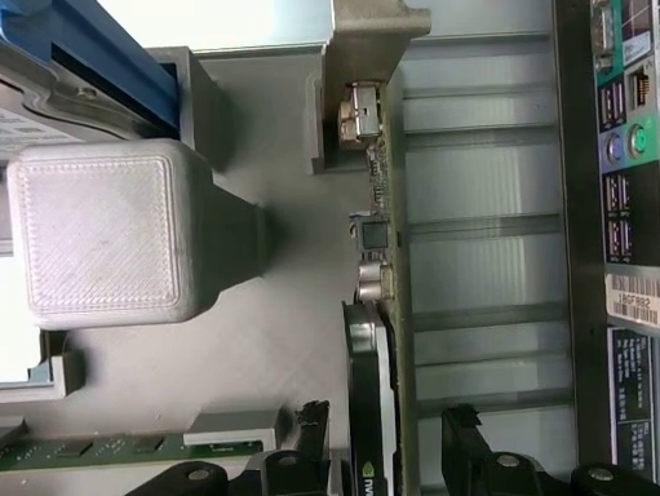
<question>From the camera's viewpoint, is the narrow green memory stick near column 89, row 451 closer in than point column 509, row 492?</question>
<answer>no</answer>
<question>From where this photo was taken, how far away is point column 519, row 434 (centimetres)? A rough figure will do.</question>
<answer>22</answer>
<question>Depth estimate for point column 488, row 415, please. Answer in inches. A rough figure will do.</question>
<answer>9</answer>
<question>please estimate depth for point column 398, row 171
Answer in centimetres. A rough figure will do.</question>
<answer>22</answer>
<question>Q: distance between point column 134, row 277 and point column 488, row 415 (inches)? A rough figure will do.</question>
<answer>8</answer>
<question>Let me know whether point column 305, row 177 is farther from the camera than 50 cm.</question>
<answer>no</answer>
